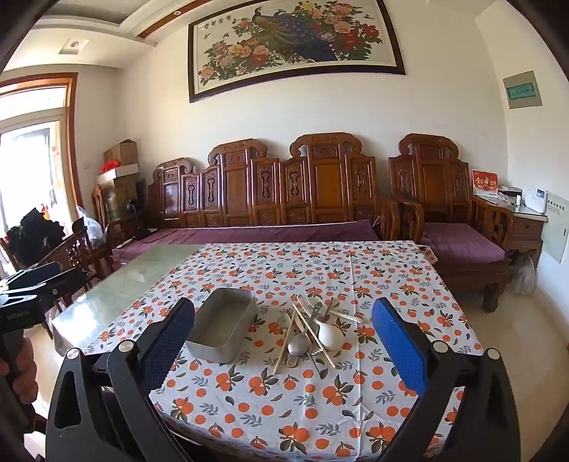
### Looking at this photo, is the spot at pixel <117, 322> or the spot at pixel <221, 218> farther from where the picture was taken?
the spot at pixel <221, 218>

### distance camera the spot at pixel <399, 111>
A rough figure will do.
around 126 centimetres

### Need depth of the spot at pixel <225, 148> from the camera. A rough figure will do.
around 164 centimetres

